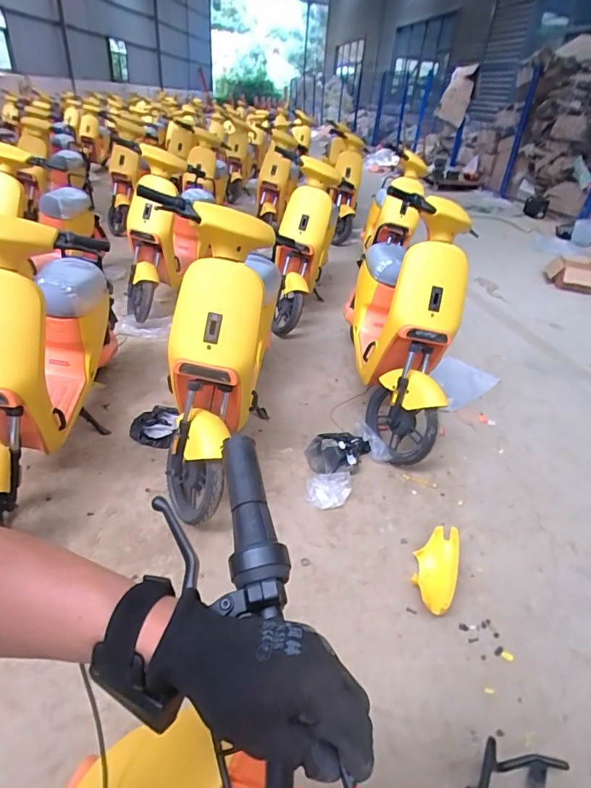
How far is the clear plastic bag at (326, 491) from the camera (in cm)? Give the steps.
Edges: (306, 491), (351, 491)
True span ≈ 18.7 cm
Span in pixels = 351 − 306 = 45 px
Focal length ≈ 440 px
Depth = focal length × true span ÷ span in pixels = 440 × 18.7 ÷ 45 = 182.8 cm
